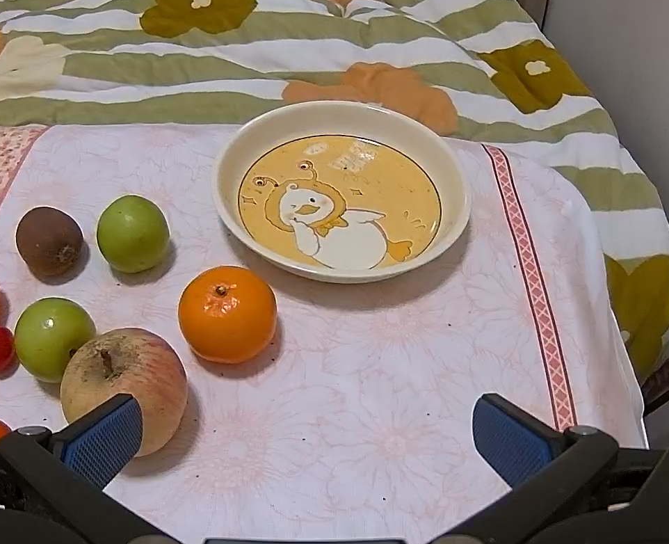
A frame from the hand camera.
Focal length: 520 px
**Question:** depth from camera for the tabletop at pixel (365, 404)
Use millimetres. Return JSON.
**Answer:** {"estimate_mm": 310}

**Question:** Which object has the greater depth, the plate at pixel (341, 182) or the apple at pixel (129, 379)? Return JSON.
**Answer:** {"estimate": "plate"}

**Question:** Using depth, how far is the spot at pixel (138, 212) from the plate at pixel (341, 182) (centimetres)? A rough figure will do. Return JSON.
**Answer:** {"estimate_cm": 17}

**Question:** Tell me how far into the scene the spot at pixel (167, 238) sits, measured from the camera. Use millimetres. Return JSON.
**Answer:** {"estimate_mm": 351}

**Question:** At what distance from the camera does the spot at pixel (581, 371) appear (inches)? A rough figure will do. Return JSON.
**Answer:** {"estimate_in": 13}

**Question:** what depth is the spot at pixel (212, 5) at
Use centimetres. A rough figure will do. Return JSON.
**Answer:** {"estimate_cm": 92}

